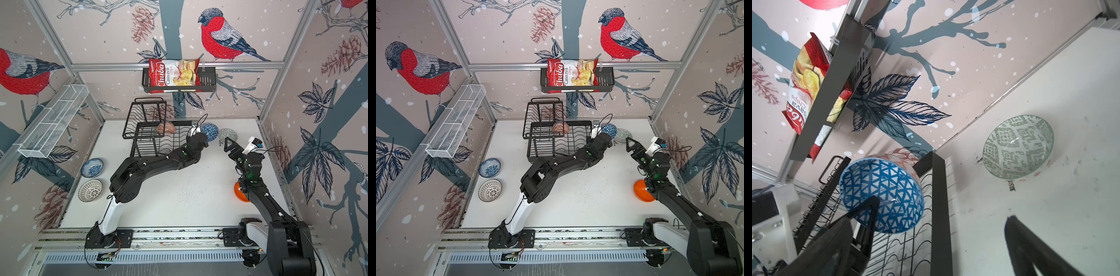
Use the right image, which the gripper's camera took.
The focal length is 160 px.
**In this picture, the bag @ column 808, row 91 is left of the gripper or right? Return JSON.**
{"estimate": "left"}

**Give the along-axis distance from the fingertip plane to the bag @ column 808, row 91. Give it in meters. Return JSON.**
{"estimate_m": 0.330}

